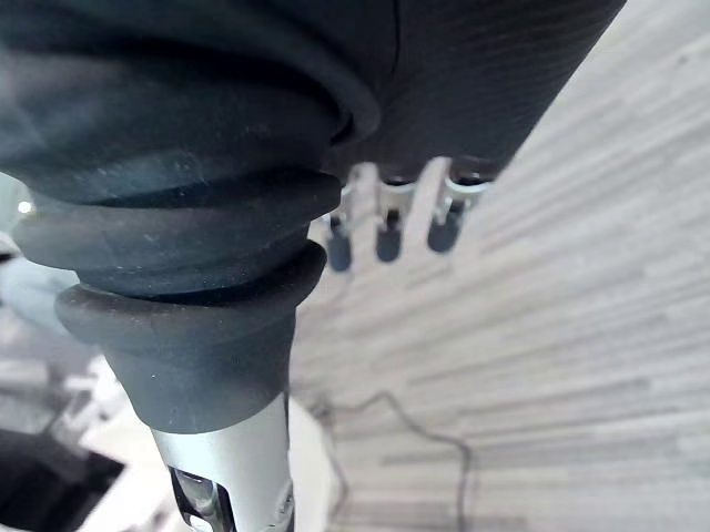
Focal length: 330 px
Relative to the camera, point (362,470) is deeper than point (657,503) by 36.3 cm.
The distance from the camera to point (568,392) is 58.0 cm.
From the lens, point (433,418) is about 73.6 cm away.
Relative to the camera, point (691,386) sits at a depth of 47.2 cm.
Out of point (670,285) and point (462,390), closest to the camera is point (670,285).
